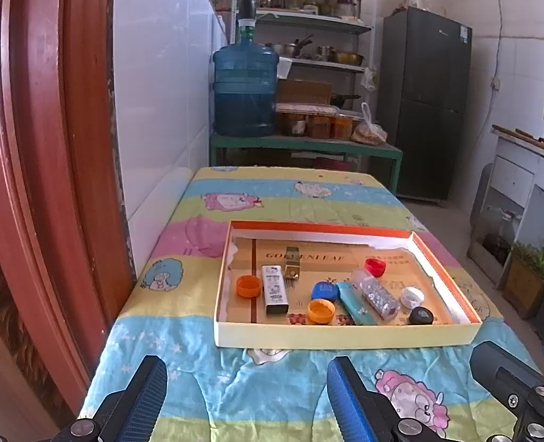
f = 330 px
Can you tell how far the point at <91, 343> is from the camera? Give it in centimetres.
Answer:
roughly 33.5 centimetres
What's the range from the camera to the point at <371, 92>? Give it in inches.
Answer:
roughly 89.4 inches
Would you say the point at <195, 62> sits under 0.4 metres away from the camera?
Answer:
no
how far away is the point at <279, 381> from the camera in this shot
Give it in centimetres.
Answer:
roughly 26.8 centimetres
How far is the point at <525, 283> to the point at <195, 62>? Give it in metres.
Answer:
roughly 1.555 metres
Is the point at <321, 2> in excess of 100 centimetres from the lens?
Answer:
yes
